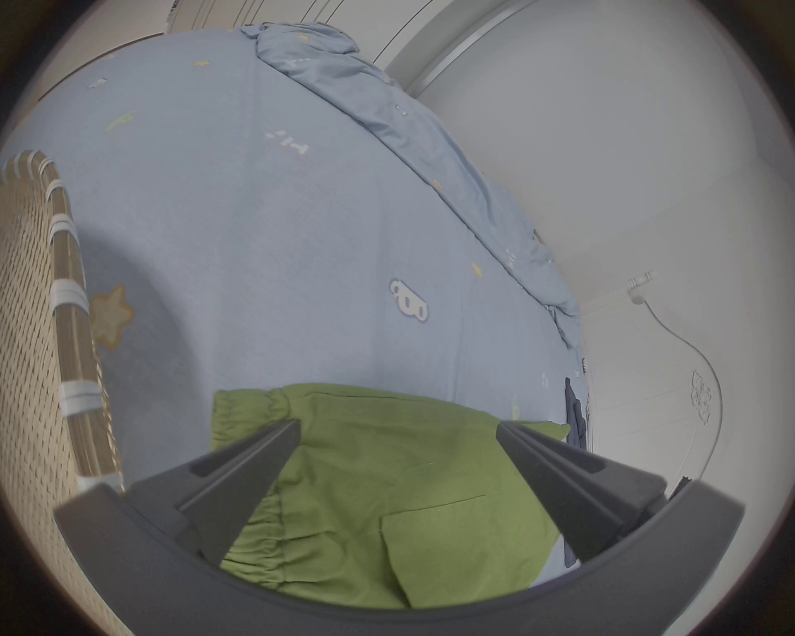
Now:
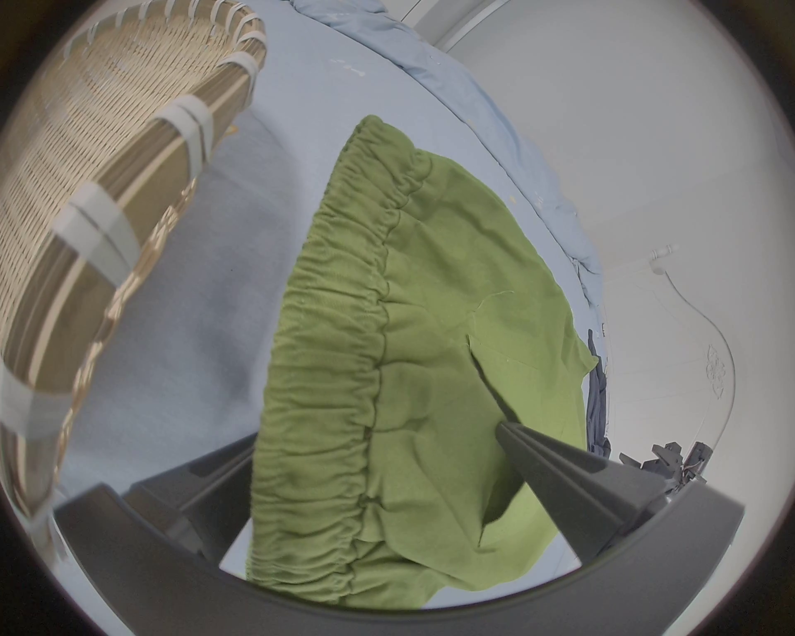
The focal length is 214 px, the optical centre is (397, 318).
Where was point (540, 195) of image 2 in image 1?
[512, 252]
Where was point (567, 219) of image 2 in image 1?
[541, 270]
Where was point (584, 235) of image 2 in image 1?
[560, 280]
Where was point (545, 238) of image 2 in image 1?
[516, 301]
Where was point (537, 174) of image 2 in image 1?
[509, 230]
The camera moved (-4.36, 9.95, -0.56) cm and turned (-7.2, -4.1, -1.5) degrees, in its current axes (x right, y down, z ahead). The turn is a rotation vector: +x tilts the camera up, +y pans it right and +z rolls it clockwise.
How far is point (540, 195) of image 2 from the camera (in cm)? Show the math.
Same point in image 1: (512, 252)
Lens distortion: too large to triangulate
Depth by eye: about 42.2 cm
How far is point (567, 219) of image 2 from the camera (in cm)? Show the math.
Same point in image 1: (541, 270)
Lens distortion: too large to triangulate
Depth by eye: about 48.7 cm
